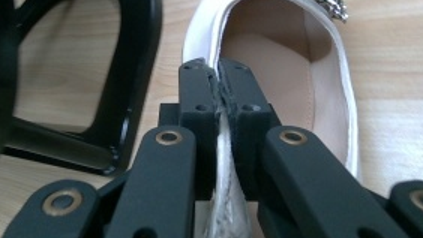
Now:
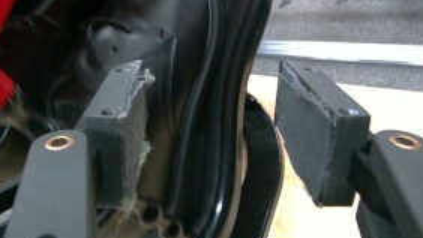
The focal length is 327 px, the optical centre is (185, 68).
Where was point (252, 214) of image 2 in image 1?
[123, 78]
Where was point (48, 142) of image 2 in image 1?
on the gripper
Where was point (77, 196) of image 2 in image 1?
on the gripper
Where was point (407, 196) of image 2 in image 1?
on the gripper
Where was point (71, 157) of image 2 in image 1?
on the gripper
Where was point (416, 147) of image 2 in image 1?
on the gripper
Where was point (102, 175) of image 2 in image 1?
on the gripper
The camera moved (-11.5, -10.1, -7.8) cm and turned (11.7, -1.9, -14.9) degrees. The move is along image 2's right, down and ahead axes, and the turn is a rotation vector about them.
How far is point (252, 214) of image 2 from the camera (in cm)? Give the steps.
Same point in image 1: (123, 78)
Lens distortion: small
Corrected for the turn = (123, 78) rotated by (-11.7, 1.9, 14.9) degrees = (124, 130)
Shift in x = 124 - 252 = -128 px
Pixels from centre = 124 - 185 = -61 px
Depth = (focal length * move right - pixels from centre * move ahead) / shift = (327 * (-11.5) - (-61) * (-7.8)) / (-128) = (-3760.5 - 475.8) / (-128) = -4236.3 / (-128) = 33.1 cm
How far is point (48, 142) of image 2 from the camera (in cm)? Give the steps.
Same point in image 1: it moves with the camera, so can't triangulate
Depth ≈ 6.9 cm
